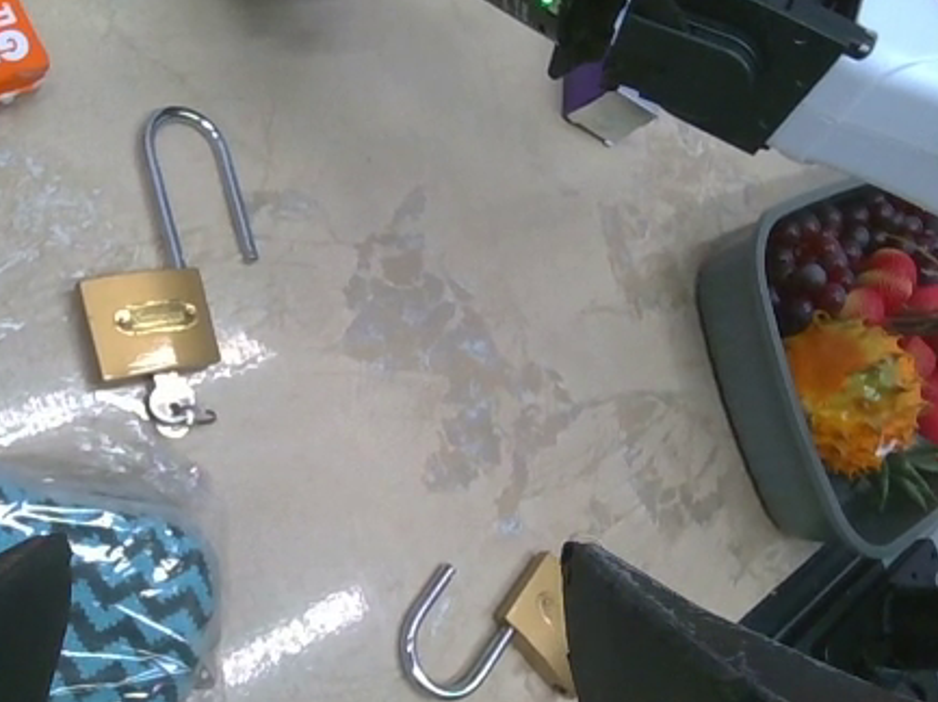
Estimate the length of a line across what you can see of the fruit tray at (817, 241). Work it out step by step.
True span ≈ 25.6 cm
Edge pixels: (804, 198), (924, 535)
Apparent span = sqrt((924 - 804)^2 + (535 - 198)^2) = 358 px
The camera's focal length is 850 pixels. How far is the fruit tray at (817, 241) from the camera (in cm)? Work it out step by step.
Depth = focal length * true span / apparent span = 850 * 25.6 / 358 = 60.8 cm
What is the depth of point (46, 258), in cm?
36.4
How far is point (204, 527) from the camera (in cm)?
38.2
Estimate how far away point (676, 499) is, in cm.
56.0
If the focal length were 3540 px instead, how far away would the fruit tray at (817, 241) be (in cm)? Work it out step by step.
Depth = focal length * true span / apparent span = 3540 * 25.6 / 358 = 253.1 cm
